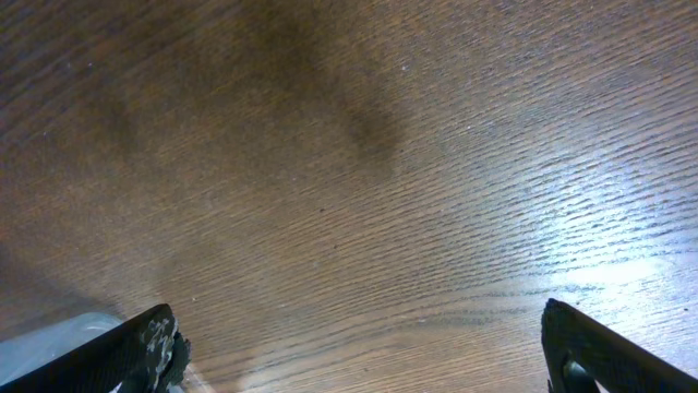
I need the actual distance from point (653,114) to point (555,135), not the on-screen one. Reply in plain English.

The real-world distance between point (653,114) and point (555,135) is approximately 3.4 cm.

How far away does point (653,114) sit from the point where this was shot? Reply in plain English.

The range from the camera to point (653,114) is 12.7 cm.

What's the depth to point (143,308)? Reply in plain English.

Point (143,308) is at a depth of 18.6 cm.

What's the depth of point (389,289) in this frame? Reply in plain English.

Looking through the camera, point (389,289) is about 16.7 cm away.

